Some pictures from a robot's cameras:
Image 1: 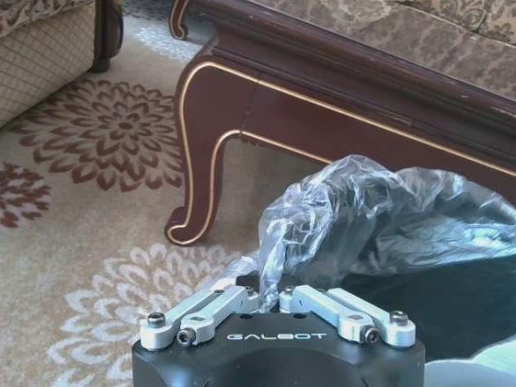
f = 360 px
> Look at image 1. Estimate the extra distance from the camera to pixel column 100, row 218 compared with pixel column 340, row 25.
248 mm
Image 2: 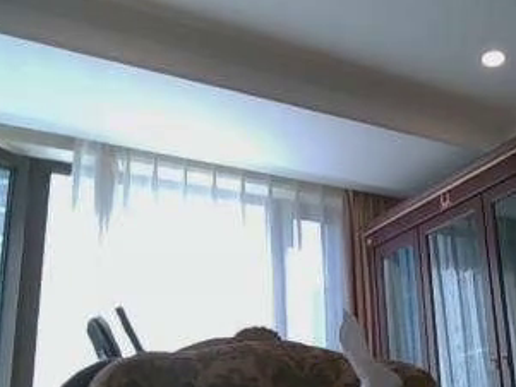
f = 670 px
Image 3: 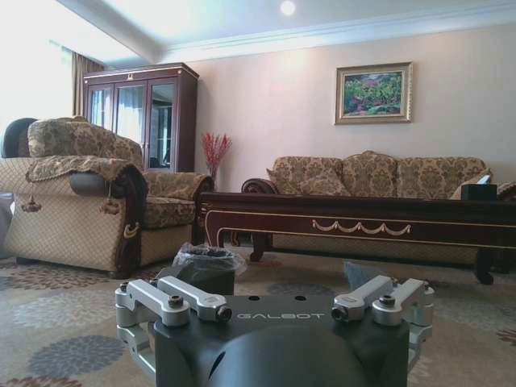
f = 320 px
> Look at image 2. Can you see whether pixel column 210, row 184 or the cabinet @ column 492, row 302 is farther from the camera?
pixel column 210, row 184
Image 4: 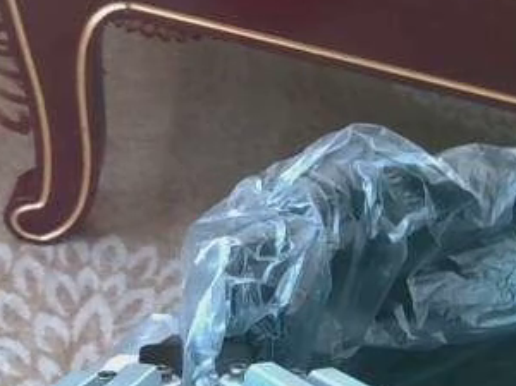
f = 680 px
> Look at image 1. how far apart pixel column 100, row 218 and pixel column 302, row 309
687 mm
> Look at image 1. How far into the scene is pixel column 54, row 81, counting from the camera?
954 mm
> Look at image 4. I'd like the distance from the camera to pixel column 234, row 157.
966 mm
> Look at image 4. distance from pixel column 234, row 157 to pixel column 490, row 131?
497 mm
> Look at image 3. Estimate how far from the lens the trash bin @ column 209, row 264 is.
1115 mm
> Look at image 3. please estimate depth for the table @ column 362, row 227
1481 mm
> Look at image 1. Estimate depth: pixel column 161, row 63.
1445 mm
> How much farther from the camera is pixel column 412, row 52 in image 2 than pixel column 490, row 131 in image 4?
1904 mm
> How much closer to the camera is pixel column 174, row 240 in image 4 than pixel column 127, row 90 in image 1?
398 mm
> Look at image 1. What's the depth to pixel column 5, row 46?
724 mm
